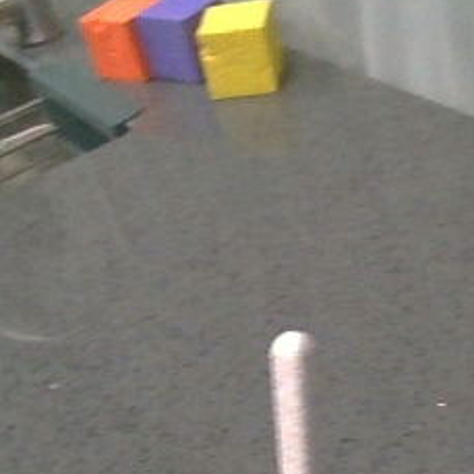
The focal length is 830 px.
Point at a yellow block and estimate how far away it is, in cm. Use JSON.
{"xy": [239, 42], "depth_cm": 71.3}
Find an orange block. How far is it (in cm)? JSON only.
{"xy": [110, 34], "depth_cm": 78.6}
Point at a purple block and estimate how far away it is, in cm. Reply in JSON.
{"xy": [166, 27], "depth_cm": 75.5}
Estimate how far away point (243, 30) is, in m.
0.705
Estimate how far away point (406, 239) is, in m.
0.543
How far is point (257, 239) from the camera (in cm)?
57.0
